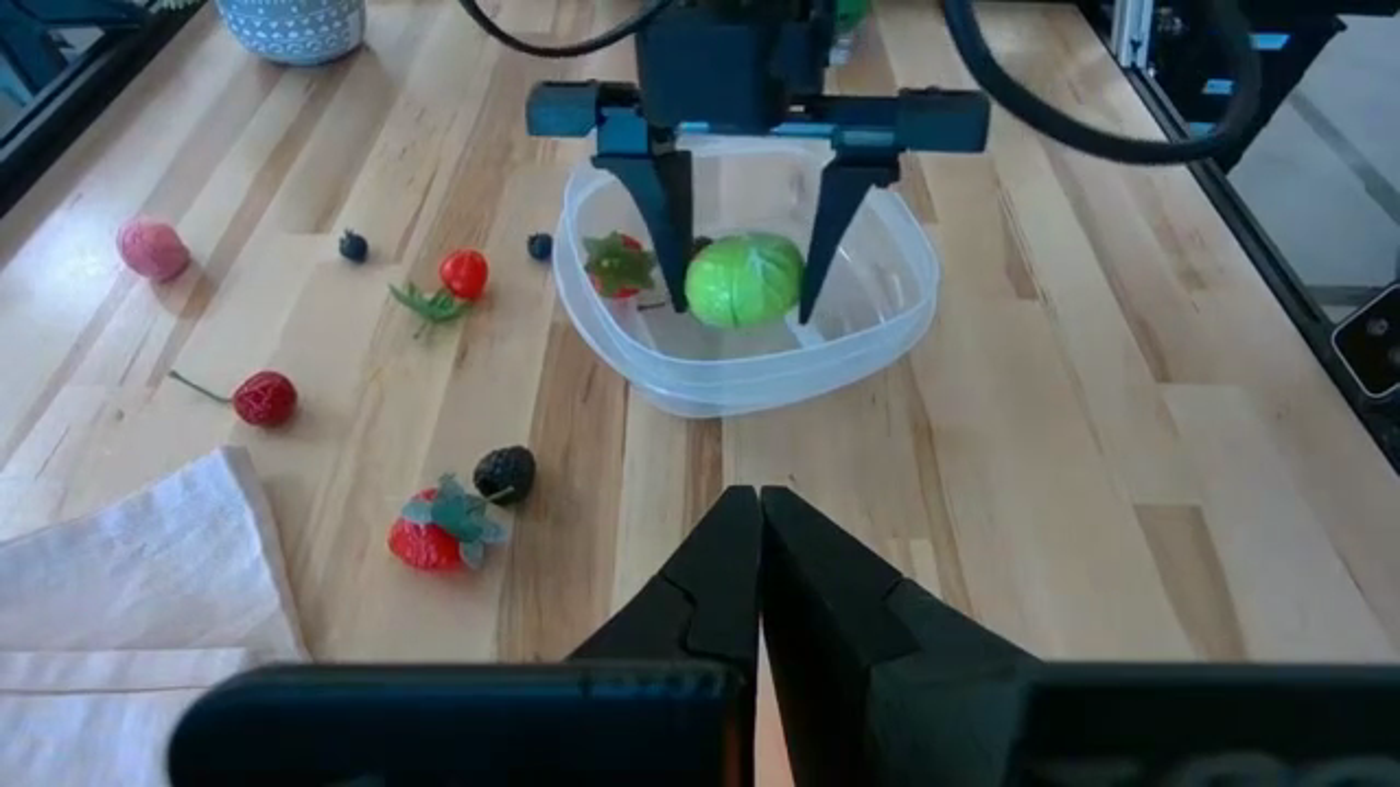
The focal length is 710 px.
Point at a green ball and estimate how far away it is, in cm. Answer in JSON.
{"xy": [747, 269], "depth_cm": 28.8}
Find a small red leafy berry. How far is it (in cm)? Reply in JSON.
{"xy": [265, 396], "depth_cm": 31.3}
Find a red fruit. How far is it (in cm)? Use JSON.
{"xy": [464, 269], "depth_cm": 36.4}
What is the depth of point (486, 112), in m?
0.484
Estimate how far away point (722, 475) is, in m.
0.315
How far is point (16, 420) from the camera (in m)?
0.318
